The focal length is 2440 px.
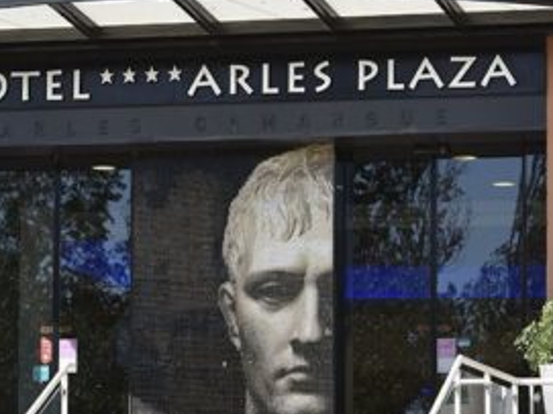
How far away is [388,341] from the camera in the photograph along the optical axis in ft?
51.1

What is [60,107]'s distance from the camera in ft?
51.8

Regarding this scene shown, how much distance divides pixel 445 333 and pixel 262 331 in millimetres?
1158

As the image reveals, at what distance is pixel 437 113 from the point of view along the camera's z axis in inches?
595

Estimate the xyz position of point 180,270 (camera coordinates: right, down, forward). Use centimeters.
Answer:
(-62, 41, 1581)

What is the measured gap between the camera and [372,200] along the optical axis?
51.6ft

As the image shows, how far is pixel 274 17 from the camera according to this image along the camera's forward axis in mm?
15052

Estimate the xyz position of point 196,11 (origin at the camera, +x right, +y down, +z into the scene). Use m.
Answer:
(-0.48, -1.19, 14.87)

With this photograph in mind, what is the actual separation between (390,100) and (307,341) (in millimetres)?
1621

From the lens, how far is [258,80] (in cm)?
1546

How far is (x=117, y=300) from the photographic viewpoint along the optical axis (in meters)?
16.2

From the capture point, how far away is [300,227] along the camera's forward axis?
15.6 metres

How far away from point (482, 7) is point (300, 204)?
6.19ft

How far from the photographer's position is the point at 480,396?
12.9 m

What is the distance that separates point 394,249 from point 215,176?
1248 millimetres

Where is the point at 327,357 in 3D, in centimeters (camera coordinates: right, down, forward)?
(32, 95, 1543)

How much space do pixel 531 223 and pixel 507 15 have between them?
4.60 feet

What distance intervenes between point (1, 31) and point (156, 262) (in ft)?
5.90
